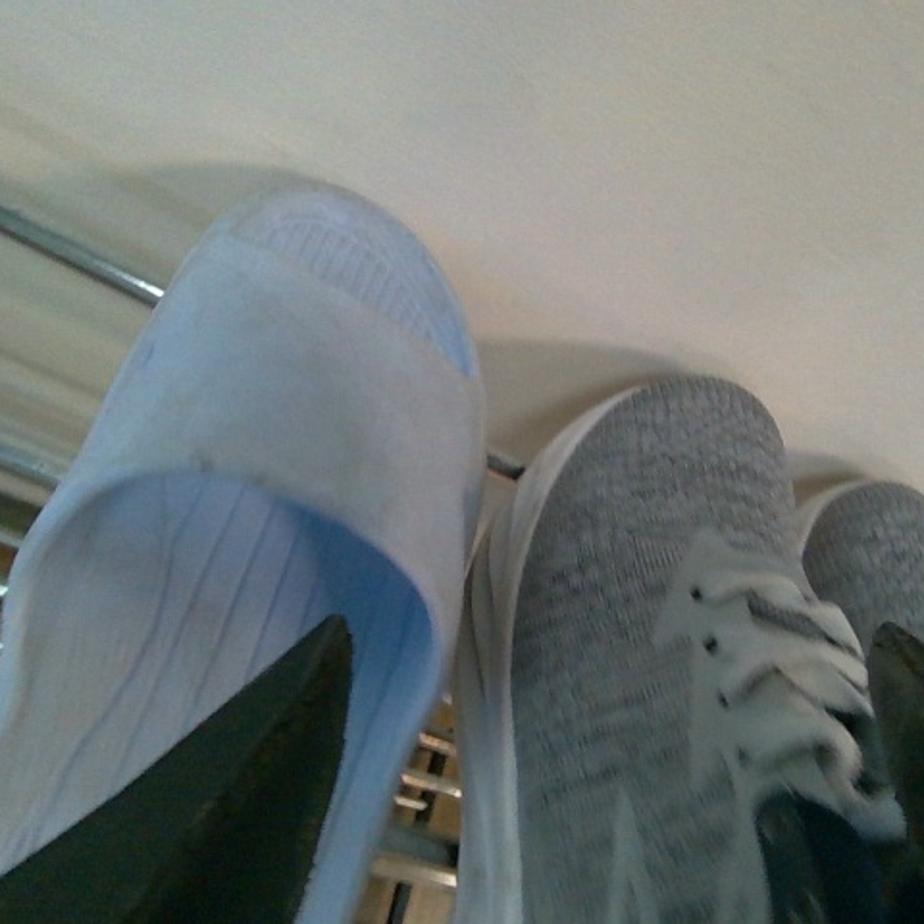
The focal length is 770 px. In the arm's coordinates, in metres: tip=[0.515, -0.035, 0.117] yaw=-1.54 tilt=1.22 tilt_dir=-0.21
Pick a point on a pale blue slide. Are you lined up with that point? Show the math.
Pale blue slide: pixel (258, 578)
Where the gripper would land, going straight down: (393, 760)
Error right in the picture ~ -0.032 m
Error up in the picture ~ 0.030 m
Picture right, in the arm's axes = (cos(yaw), sin(yaw)) = (cos(-1.54), sin(-1.54)) = (0.031, -1.000)
Picture up, in the arm's axes = (-sin(yaw), cos(yaw)) = (1.000, 0.031)
Move = error right * picture right + error up * picture up = -0.032 * (0.031, -1.000) + 0.030 * (1.000, 0.031) = (0.029, 0.033) m
Goal = tip + move = (0.515, -0.035) + (0.029, 0.033) = (0.544, -0.002) m
Distance to move = sqrt(0.029**2 + 0.033**2) = 0.044 m
Lined up (within 0.02 m)? 0.044 >= 0.02, so no
